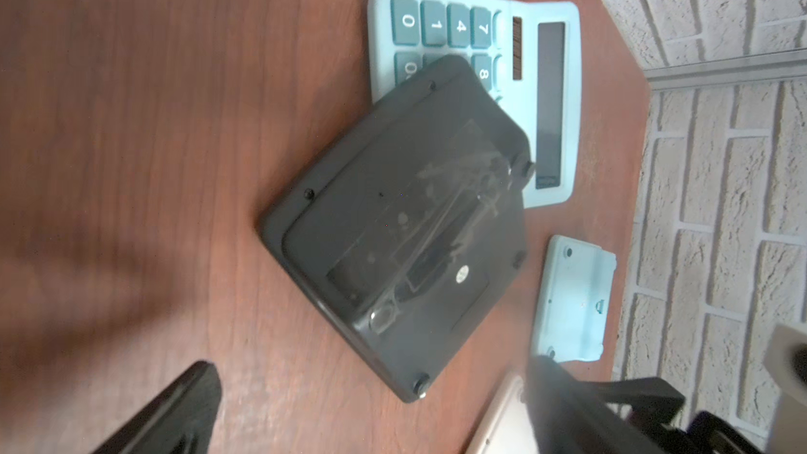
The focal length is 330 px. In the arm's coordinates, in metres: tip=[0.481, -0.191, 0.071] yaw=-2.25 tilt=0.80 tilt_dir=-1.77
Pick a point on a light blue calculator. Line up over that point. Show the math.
Light blue calculator: at (518, 41)
Where the gripper would land: (281, 297)
Offset right in the picture ≈ 0.141 m
Offset up in the picture ≈ 0.117 m
Picture right, in the arm's axes = (cos(yaw), sin(yaw)) = (cos(-2.25), sin(-2.25)) = (-0.628, -0.778)
Picture up, in the arm's axes = (-sin(yaw), cos(yaw)) = (0.778, -0.628)
Move = offset right * picture right + offset up * picture up = 0.141 * (-0.628, -0.778) + 0.117 * (0.778, -0.628) = (0.002, -0.183) m
Goal = tip + move = (0.481, -0.191) + (0.002, -0.183) = (0.483, -0.374) m
Length of the move = sqrt(0.002^2 + (-0.183)^2) = 0.183 m
Lined up to begin with (within 0.02 m)? 0.183 >= 0.02, so no
